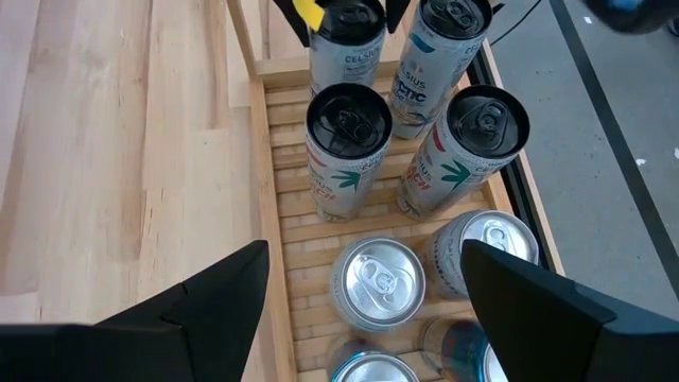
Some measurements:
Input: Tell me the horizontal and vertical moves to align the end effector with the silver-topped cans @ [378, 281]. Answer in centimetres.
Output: 1.6 to the right / 7.7 down
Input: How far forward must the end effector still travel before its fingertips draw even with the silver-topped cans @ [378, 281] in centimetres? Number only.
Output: 9.4
